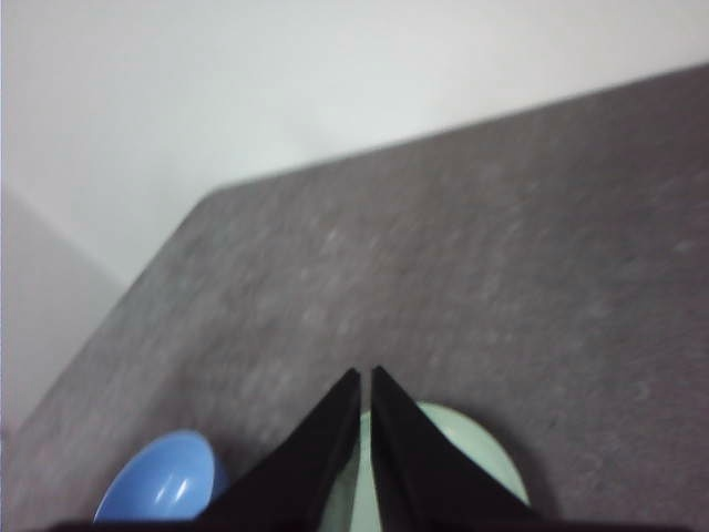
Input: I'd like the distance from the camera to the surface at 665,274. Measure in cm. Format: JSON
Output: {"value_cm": 40}
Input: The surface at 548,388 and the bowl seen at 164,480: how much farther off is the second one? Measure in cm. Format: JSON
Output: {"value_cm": 10}
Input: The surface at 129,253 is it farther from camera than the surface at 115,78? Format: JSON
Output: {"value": true}
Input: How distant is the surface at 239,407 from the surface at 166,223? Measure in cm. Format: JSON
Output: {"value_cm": 76}
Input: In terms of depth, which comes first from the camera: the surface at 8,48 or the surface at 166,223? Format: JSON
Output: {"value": "surface at 8,48"}
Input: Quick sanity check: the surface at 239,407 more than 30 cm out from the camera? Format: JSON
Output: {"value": true}
